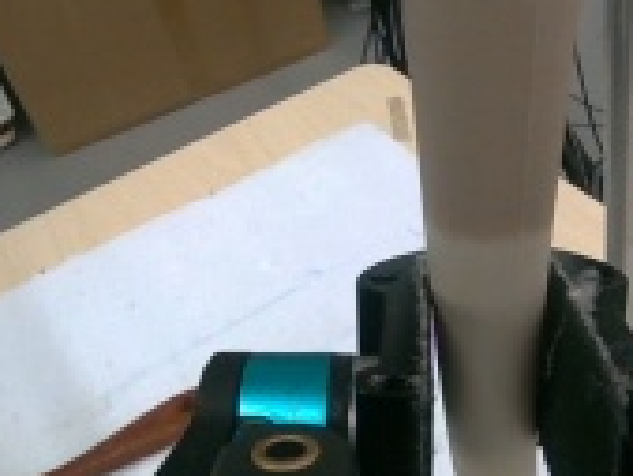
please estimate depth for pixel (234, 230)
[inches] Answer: 22.3 inches.
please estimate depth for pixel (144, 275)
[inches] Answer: 21.7 inches.
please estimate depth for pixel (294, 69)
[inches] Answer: 81.8 inches.
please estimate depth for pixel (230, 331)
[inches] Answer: 19.4 inches.
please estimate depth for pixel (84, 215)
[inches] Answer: 25.3 inches.
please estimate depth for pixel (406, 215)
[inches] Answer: 21.3 inches.
